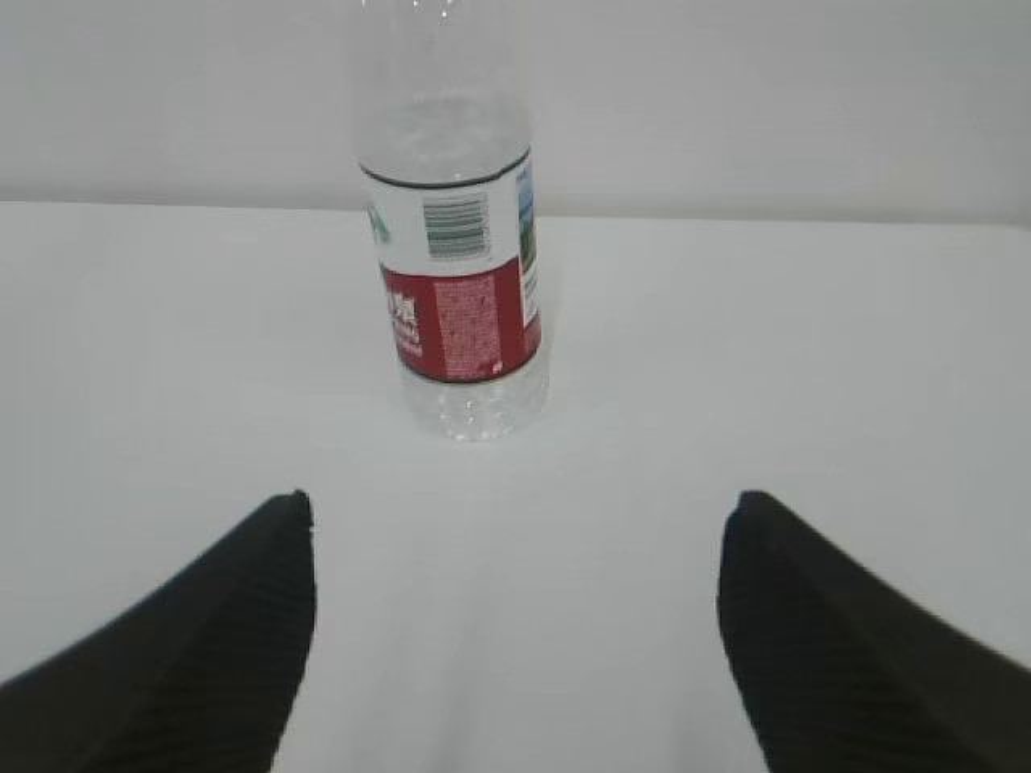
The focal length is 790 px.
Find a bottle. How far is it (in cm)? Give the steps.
Position in the image: (442, 121)
Edge pixels: (371, 223), (531, 212)
Size in pixels = sqrt((531 - 371)^2 + (223 - 212)^2) = 160 px
Physical size: about 5.9 cm
Depth = focal length * physical size / size in pixels = 790 * 5.9 / 160 = 29.1 cm
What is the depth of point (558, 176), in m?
0.500
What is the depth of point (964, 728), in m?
0.065
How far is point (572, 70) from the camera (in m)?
0.454
